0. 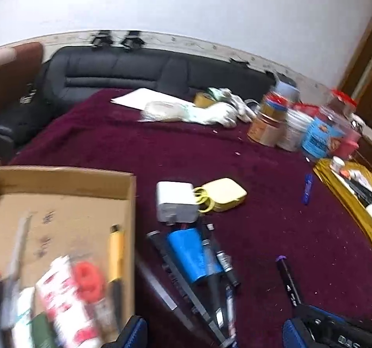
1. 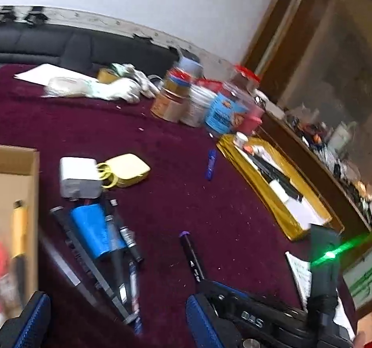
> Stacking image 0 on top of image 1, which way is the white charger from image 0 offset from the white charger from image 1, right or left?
Right
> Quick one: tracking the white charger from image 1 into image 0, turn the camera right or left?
Right
